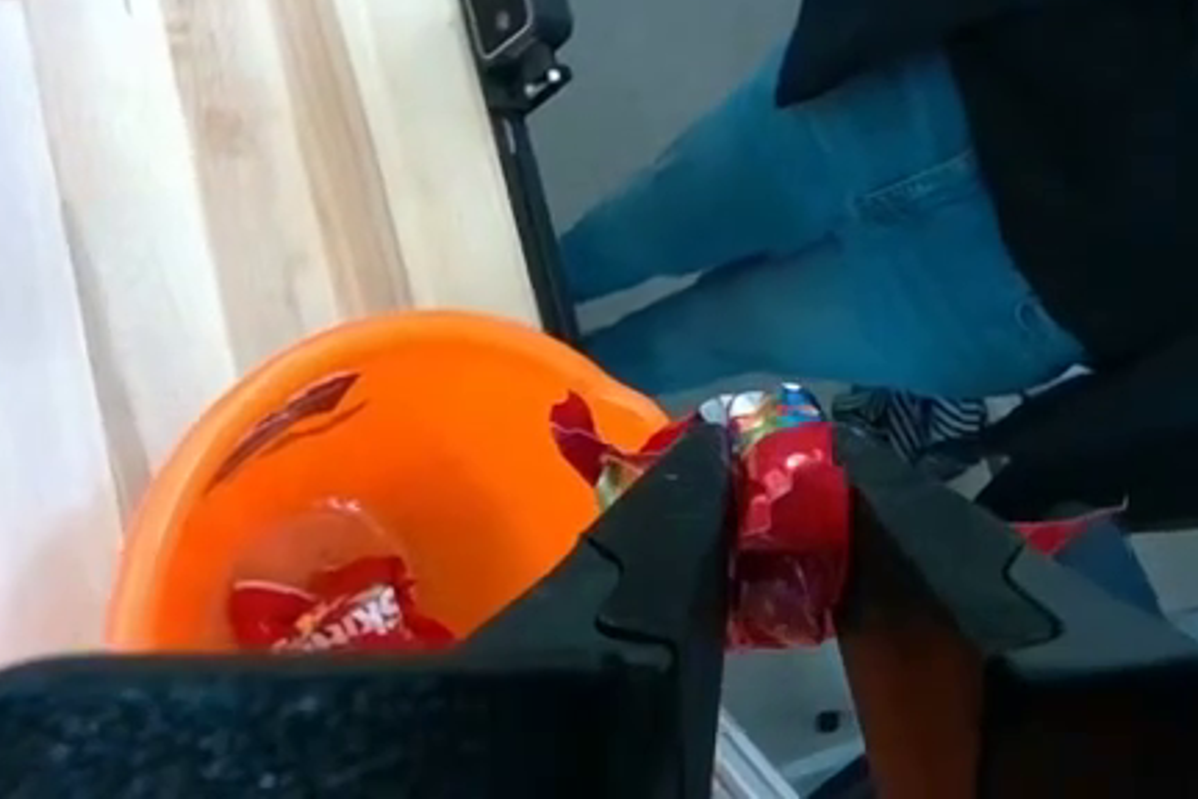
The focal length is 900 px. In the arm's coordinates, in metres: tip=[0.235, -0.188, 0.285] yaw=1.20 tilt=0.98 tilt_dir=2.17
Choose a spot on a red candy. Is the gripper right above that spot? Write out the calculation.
Red candy: at (777, 497)
Where the gripper would land: (199, 609)
Error right in the picture ≈ -0.014 m, ignoring height (the point only appears right of the landing spot because of the viewpoint)
Error up in the picture ≈ -0.008 m, ignoring height (the point only appears above the landing spot because of the viewpoint)
Picture right, in the arm's axes = (cos(yaw), sin(yaw)) = (cos(1.20), sin(1.20)) = (0.362, 0.932)
Picture up, in the arm's axes = (-sin(yaw), cos(yaw)) = (-0.932, 0.362)
Move = error right × picture right + error up × picture up = -0.014 × (0.362, 0.932) + (-0.008) × (-0.932, 0.362) = (0.002, -0.016) m
New position = tip + move = (0.235, -0.188) + (0.002, -0.016) = (0.237, -0.204) m
Length of the move = √(0.002² + (-0.016)²) = 0.016 m
Lined up (within 0.02 m)? 0.016 < 0.02, so yes
